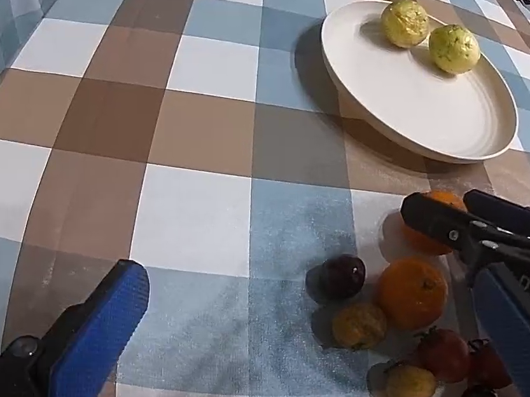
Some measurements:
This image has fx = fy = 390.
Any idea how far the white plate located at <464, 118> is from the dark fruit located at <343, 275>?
They're about 21.1 centimeters apart.
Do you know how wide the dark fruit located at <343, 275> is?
Close to 2.5 centimeters.
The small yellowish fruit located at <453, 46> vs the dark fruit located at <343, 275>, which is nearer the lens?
That would be the dark fruit.
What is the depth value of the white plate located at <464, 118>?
34.0 centimeters or so.
